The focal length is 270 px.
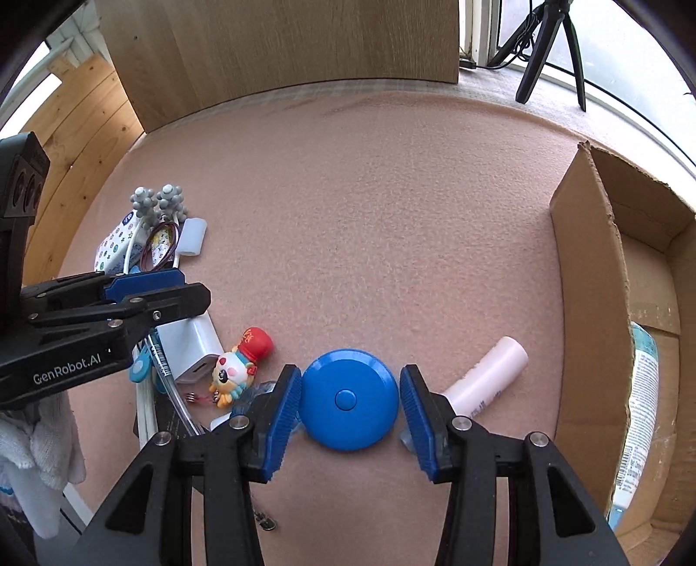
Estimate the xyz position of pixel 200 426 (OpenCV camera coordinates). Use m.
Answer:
(-0.094, 0.079, 0.138)

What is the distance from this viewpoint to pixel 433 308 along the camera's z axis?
145 millimetres

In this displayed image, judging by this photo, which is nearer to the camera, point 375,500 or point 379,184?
point 375,500

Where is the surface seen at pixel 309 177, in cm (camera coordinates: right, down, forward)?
(-3.2, -9.9, 19.5)

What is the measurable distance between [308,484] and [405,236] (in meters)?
0.158

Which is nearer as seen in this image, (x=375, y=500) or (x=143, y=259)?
(x=375, y=500)

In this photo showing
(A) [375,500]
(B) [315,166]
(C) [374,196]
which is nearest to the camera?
(A) [375,500]

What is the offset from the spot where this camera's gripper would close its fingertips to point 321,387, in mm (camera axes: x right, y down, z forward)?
(-14, 3, -9)

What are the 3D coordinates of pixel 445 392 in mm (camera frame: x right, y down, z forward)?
(48, 45, 124)

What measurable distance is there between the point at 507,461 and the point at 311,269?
0.473ft

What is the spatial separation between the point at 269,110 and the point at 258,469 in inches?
13.74

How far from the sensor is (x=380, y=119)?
214mm

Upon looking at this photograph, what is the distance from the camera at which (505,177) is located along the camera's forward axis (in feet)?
0.561

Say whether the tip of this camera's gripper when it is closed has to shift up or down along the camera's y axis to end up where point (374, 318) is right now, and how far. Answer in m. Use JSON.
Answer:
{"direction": "up", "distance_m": 0.028}

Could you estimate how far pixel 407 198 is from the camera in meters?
0.174

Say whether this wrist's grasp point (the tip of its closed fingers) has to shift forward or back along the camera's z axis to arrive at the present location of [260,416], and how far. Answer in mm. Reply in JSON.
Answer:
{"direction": "back", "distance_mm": 47}

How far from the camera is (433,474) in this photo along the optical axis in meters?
0.063

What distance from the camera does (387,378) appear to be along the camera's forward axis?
12.0cm

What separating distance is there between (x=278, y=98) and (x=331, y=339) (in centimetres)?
32.1

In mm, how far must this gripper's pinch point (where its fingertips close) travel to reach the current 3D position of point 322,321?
38

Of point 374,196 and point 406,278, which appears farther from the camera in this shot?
point 374,196

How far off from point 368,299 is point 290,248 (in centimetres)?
6.4

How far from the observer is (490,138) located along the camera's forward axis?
0.621 ft

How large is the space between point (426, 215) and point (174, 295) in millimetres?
158

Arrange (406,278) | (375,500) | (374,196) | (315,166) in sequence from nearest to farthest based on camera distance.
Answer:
(375,500) → (406,278) → (374,196) → (315,166)

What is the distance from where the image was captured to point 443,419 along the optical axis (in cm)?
7.9

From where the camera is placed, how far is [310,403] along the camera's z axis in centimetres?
12.0
